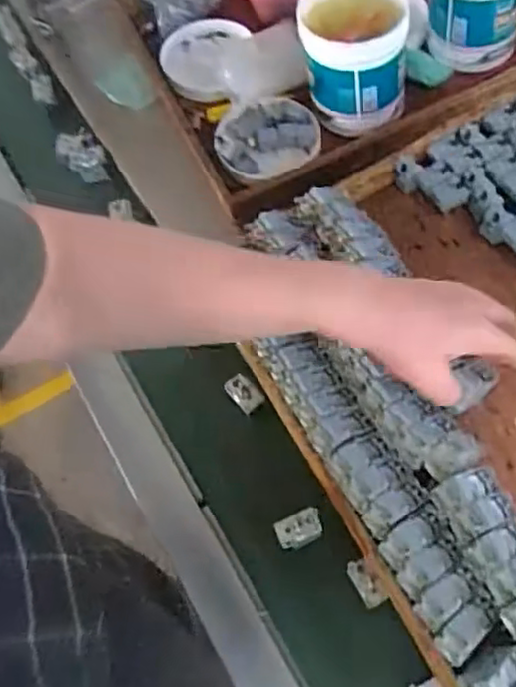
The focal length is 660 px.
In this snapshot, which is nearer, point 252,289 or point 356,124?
point 252,289

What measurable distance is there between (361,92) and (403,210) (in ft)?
0.62

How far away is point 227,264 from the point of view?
0.44 meters

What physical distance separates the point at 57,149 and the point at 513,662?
0.81 meters

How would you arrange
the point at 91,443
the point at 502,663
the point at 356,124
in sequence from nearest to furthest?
the point at 502,663 → the point at 91,443 → the point at 356,124

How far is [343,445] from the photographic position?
0.50 meters

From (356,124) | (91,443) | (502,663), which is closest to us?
(502,663)

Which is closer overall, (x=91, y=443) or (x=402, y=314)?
(x=402, y=314)

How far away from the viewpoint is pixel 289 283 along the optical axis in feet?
1.44

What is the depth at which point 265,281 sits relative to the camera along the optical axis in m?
0.44

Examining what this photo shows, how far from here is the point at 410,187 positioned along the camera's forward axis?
25.09 inches

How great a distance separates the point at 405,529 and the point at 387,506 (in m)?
0.02

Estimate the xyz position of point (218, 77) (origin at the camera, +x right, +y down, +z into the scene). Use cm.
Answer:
(-4.6, -34.8, 88.0)

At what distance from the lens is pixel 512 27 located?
75.8cm

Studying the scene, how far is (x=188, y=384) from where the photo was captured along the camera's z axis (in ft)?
2.31

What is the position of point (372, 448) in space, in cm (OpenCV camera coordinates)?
(9.3, 8.3, 51.3)

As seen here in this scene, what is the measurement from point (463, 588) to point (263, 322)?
0.24 metres

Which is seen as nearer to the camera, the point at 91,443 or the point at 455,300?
the point at 455,300

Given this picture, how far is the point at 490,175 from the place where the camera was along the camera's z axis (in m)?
0.60

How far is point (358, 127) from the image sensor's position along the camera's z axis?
0.79m

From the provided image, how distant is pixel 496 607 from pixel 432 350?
194 millimetres

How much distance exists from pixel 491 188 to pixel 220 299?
0.31 m

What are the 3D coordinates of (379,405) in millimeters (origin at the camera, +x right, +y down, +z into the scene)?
(98, 49, 509)
